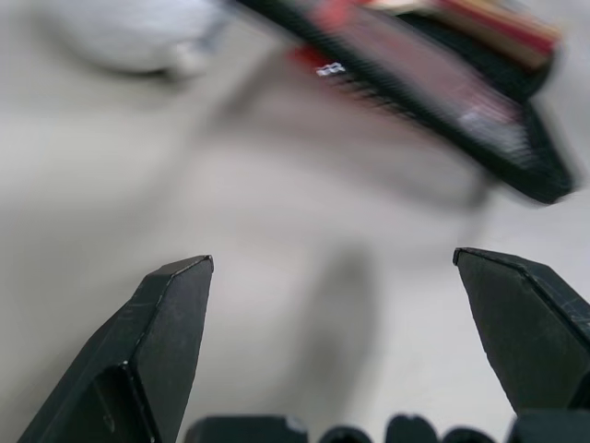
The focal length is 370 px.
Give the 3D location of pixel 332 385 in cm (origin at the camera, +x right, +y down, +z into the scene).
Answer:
(1.2, 5.0, 11.1)

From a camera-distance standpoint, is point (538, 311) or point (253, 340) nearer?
point (538, 311)

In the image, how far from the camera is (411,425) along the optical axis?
0.181 ft

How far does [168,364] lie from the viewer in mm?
69

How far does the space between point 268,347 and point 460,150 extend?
0.291 ft

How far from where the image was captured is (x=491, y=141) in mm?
118

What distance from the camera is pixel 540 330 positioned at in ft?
0.226

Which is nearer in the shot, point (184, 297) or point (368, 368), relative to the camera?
point (184, 297)

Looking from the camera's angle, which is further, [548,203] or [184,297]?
[548,203]

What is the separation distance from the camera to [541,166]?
12.3 centimetres

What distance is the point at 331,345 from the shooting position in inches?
4.60

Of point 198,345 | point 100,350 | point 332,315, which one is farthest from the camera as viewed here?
point 332,315

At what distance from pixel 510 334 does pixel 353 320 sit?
0.053 meters

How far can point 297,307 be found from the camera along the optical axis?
0.122m

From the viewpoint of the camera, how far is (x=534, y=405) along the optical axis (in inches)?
2.77

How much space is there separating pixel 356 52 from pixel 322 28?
0.040 feet

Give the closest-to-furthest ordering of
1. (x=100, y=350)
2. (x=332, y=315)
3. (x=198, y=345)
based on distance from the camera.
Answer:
(x=100, y=350), (x=198, y=345), (x=332, y=315)

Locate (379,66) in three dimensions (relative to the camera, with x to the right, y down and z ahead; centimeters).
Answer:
(2.5, -4.7, 10.8)

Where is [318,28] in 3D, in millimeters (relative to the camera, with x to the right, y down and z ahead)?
(7, -55, 101)

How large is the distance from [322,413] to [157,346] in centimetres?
6.3

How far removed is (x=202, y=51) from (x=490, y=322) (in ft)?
0.478

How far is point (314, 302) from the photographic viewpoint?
124 mm

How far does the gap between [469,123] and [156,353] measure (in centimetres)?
11.6
